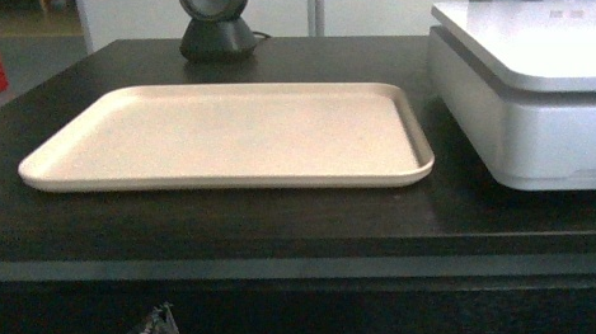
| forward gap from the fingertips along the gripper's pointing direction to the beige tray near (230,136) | 348 millimeters |
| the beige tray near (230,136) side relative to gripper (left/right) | left |
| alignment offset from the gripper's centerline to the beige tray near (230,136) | left 100 millimeters; down 98 millimeters |
